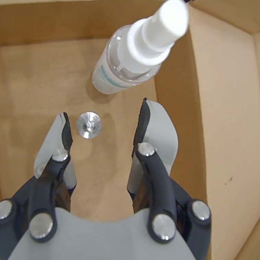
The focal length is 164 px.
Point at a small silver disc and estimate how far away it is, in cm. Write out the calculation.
Pixel: (88, 125)
Endpoints: (84, 112), (93, 138)
Size in pixels = sqrt((93 - 84)**2 + (138 - 112)**2) = 28 px
Physical size ~ 3.3 cm
Distance from the camera = focal length * physical size / size in pixels = 164 * 3.3 / 28 = 19.3 cm
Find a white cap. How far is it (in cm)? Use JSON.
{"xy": [132, 59], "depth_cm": 9.2}
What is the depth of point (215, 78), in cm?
17.1
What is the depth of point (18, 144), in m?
0.184
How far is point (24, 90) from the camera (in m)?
0.184
